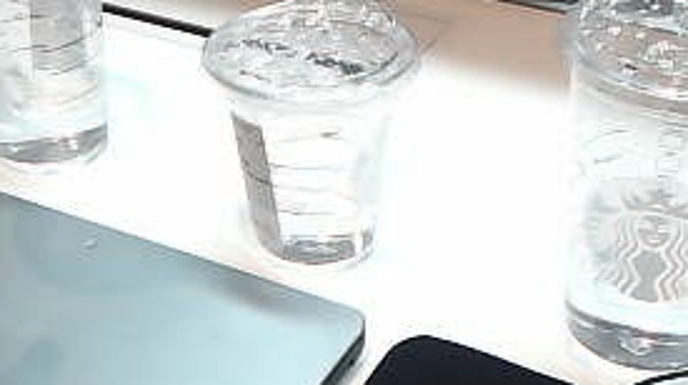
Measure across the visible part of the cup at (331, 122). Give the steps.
True span ≈ 12.1 cm
Endpoints: (294, 0), (370, 246)
Apparent span = √((370 - 294)² + (246 - 0)²) = 257 px
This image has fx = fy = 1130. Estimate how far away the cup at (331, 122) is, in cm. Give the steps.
Depth = focal length · true span / apparent span = 1130 · 12.1 / 257 = 53.2 cm
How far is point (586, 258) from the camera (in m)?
0.462
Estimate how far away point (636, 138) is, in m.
0.409
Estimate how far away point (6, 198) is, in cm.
56.4
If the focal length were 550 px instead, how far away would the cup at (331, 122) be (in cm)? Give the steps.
Depth = focal length · true span / apparent span = 550 · 12.1 / 257 = 25.9 cm
